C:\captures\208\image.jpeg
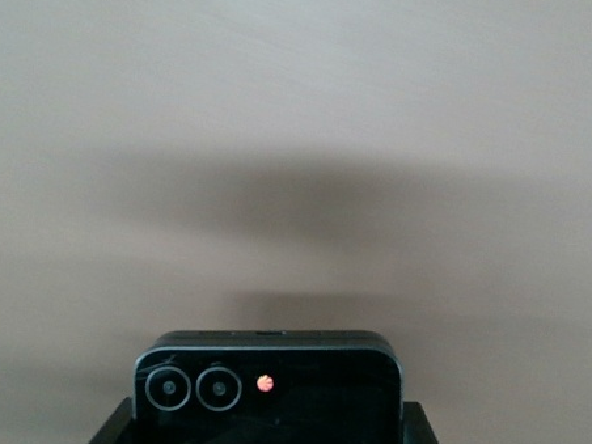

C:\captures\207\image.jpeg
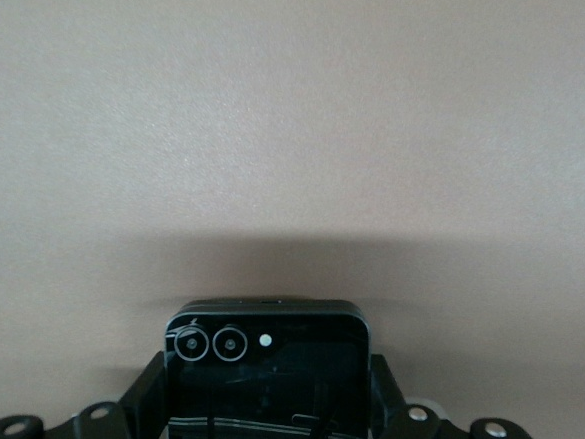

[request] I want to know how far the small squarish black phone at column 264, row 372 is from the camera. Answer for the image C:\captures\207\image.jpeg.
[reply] 132 mm
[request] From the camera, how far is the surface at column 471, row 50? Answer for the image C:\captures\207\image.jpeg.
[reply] 160 mm
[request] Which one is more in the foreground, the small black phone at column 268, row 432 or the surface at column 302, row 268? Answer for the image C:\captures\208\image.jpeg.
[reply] The small black phone at column 268, row 432
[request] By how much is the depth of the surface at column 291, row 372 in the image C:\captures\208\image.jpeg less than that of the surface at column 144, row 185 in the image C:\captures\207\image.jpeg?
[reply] 23 mm
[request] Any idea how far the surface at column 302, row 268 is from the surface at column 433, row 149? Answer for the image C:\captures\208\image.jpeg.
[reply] 75 mm
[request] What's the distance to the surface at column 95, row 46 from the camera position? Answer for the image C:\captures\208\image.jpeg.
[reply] 203 mm
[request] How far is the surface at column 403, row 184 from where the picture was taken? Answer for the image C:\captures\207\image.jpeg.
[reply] 160 mm
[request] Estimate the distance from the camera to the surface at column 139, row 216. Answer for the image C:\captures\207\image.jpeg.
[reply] 154 mm
